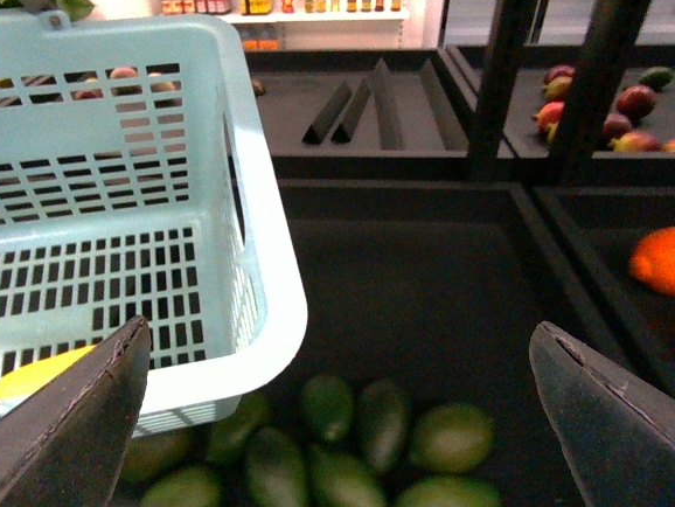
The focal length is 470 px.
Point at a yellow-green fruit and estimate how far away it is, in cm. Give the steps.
Position in the image: (193, 486)
Edges: (153, 485), (221, 485)
Size in pixels = 221 - 153 = 68 px
Physical size ≈ 5.5 cm
Depth = focal length · physical size / size in pixels = 470 · 5.5 / 68 = 38.0 cm
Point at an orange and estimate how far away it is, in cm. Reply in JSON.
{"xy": [653, 258], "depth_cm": 65.1}
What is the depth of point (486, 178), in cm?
81.9
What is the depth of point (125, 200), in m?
0.44
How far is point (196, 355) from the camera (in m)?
0.39
